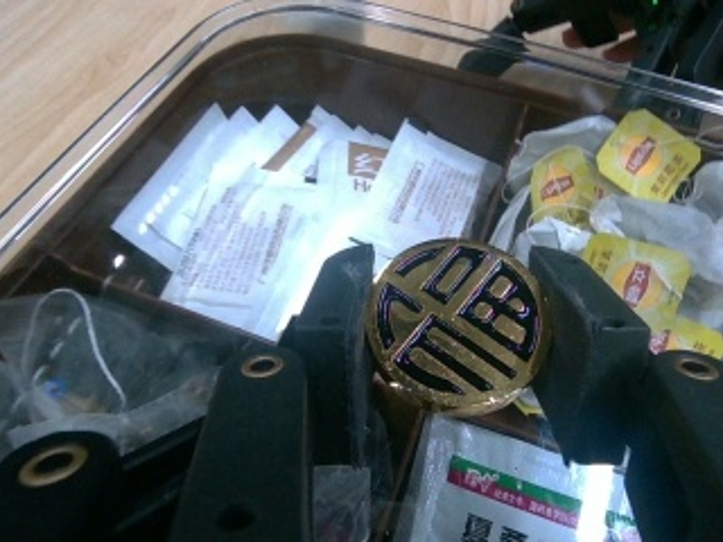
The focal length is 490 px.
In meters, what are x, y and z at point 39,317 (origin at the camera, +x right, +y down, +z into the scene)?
(-0.093, 0.013, 0.150)

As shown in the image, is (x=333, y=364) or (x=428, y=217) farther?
(x=428, y=217)

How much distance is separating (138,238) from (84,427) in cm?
7.1

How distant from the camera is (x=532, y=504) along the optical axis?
0.120m

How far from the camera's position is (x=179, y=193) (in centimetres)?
19.8

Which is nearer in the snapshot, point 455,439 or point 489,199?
point 455,439

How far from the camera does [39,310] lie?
15.0cm

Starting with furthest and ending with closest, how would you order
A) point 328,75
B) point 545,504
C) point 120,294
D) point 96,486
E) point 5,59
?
point 5,59, point 328,75, point 120,294, point 545,504, point 96,486

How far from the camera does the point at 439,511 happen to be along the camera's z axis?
128 millimetres

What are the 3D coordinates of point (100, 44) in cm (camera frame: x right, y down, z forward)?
(-16.0, -14.0, 31.6)

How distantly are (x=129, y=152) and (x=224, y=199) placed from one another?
36mm

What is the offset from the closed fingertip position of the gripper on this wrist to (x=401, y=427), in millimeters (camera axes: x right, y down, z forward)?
(-8, 36, 23)

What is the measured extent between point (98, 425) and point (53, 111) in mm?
218

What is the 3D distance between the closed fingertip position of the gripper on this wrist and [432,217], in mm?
90

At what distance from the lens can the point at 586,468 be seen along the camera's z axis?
12.0 cm

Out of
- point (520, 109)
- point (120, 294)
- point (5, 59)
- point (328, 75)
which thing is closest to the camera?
point (120, 294)

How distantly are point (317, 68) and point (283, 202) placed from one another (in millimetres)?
66

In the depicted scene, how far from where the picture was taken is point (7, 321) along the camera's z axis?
0.145 meters

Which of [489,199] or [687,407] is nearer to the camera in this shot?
[687,407]

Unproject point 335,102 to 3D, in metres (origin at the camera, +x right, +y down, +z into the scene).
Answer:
(-0.011, -0.078, 0.228)

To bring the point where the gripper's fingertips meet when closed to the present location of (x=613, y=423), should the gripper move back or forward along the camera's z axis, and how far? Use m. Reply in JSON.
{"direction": "back", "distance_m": 0.038}

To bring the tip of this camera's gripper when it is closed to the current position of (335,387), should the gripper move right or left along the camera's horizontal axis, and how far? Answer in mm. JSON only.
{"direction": "left", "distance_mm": 24}

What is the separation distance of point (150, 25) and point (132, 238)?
0.210 metres

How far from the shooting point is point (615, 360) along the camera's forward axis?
7.1cm

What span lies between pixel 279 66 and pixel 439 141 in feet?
0.250

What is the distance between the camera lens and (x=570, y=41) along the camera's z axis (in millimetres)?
265

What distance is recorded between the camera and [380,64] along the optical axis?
20.8 cm
